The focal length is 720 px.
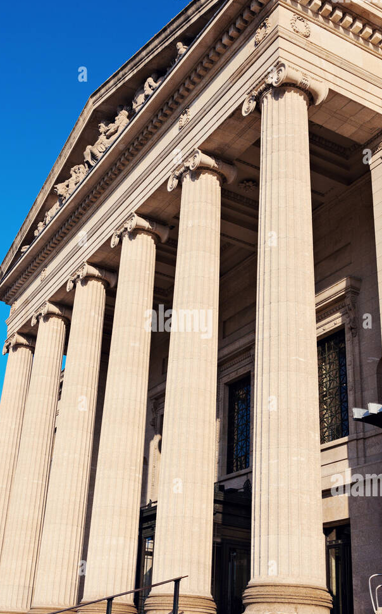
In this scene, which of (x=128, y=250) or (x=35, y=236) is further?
(x=35, y=236)

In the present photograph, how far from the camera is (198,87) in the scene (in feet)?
72.6

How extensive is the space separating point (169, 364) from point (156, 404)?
44.5ft

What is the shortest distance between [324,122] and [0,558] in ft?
69.2

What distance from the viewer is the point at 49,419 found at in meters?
29.2

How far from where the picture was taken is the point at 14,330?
34383 mm

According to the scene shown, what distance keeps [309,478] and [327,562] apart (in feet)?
23.5

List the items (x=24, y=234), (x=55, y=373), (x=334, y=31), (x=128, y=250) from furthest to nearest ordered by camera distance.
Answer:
(x=24, y=234) → (x=55, y=373) → (x=128, y=250) → (x=334, y=31)

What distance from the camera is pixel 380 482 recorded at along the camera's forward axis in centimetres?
1848

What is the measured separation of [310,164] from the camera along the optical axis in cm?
2357

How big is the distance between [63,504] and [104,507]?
3877 millimetres

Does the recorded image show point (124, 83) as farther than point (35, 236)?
No

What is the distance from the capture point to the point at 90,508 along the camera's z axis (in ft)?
113

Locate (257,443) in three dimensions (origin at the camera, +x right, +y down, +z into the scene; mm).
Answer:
(1396, 2850, 14856)

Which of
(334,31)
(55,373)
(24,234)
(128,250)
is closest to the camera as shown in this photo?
(334,31)

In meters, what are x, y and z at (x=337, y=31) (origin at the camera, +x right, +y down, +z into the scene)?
(3.93, -7.36, 19.80)

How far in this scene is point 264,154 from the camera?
17798mm

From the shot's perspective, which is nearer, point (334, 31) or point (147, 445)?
point (334, 31)

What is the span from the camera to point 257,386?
15.4 metres

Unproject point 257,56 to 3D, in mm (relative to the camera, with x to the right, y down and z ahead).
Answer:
(1736, -6526, 19162)

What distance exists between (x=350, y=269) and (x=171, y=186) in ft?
20.5

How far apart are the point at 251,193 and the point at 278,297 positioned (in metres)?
10.6

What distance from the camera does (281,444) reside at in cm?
1431
